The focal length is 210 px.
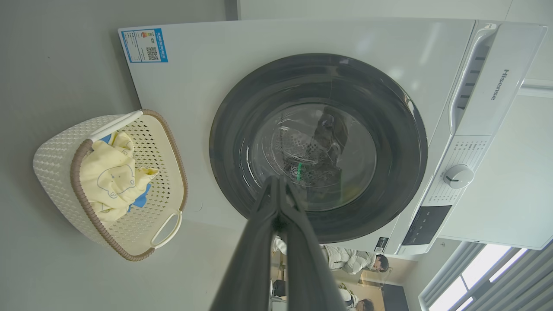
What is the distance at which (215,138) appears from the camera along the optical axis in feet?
1.529

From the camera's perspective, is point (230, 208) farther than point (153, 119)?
Yes

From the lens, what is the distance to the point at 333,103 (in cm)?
42.7

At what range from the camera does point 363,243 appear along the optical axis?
0.576 m

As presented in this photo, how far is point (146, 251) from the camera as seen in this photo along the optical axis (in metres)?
0.439

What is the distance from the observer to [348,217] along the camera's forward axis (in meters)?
0.525

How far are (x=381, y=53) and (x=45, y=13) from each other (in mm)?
616

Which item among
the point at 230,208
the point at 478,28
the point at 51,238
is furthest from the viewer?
the point at 230,208

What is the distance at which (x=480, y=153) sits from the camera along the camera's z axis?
412mm

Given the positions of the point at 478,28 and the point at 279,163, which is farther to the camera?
the point at 279,163

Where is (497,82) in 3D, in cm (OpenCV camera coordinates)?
(38.7, -11.8, 34.4)

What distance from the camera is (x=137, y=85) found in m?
0.469

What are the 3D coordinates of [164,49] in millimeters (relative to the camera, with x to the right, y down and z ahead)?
(-219, -204, 420)

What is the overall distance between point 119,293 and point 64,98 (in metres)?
0.540

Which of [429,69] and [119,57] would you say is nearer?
[429,69]

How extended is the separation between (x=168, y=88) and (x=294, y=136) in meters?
0.307

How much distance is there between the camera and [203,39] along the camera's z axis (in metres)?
0.401

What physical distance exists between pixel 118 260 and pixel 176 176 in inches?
12.12

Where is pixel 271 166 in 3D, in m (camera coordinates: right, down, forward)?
(-0.006, 0.044, 0.572)

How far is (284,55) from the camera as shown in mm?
390

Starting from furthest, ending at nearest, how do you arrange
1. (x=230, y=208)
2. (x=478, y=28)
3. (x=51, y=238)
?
(x=230, y=208) > (x=51, y=238) > (x=478, y=28)

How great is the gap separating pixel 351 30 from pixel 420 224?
0.504m

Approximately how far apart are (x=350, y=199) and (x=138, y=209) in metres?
0.520
